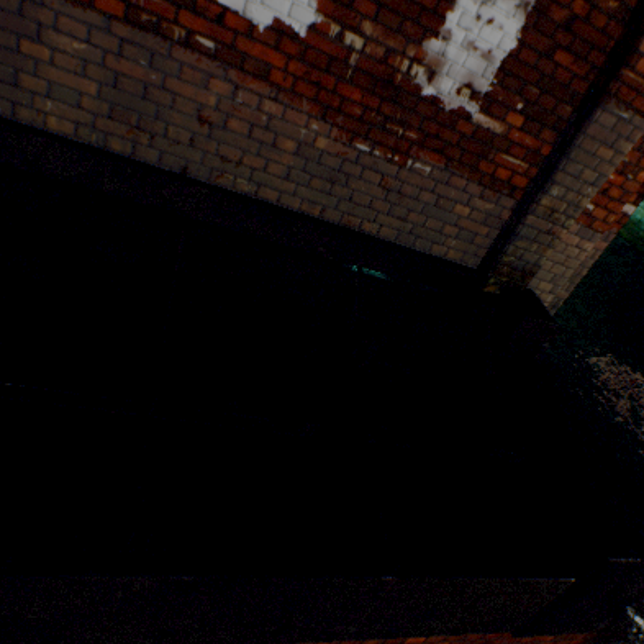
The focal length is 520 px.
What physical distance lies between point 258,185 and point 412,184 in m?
1.09

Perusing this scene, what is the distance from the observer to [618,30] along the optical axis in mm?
3257

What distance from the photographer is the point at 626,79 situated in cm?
324

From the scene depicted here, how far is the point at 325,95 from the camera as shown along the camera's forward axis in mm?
3341

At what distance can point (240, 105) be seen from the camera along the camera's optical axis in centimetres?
333

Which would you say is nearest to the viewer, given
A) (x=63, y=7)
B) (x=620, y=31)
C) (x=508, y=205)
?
(x=63, y=7)

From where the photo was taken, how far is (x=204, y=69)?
10.5 ft

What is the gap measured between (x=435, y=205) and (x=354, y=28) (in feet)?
4.37

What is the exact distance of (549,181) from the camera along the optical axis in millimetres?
3671

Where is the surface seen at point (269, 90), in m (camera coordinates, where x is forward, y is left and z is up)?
(3.29, 0.30, 1.41)

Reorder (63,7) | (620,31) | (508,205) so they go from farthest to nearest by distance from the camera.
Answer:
1. (508,205)
2. (620,31)
3. (63,7)

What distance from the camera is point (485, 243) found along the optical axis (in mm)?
4176

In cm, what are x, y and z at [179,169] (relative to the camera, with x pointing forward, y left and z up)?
(354, 89, 99)

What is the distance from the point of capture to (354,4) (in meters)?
3.04

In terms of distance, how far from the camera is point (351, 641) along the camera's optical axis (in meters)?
3.19

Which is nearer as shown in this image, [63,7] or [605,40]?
[63,7]

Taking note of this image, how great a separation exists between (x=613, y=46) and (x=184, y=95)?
2.78 m

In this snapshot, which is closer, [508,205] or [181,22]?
[181,22]

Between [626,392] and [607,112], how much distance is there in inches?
143

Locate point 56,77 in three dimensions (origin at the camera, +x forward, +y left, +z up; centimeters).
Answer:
(315, 145, 136)

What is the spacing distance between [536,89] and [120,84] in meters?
2.62

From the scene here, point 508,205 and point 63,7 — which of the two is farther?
point 508,205

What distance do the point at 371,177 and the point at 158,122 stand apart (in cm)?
140
